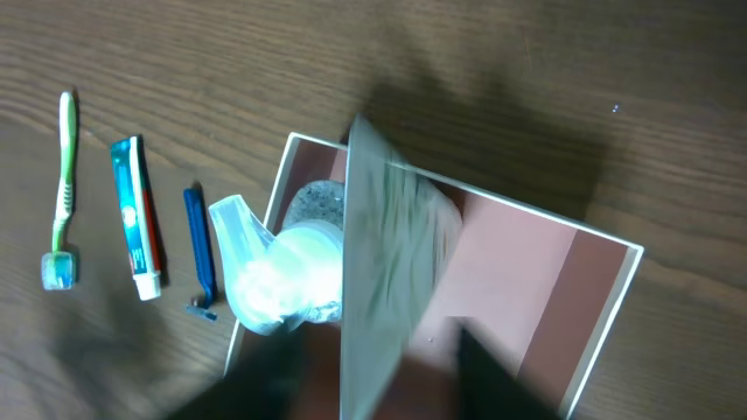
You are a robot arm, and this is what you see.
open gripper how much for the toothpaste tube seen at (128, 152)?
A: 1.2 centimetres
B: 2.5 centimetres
B
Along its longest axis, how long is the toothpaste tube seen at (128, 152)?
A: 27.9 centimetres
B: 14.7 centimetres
B
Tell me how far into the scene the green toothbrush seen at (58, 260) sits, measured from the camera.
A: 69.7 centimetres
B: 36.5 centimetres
B
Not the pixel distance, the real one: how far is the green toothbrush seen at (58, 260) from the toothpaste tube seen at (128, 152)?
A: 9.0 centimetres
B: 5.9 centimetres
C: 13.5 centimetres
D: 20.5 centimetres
C
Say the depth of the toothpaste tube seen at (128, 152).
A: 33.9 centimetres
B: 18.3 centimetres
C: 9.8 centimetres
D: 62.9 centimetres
A
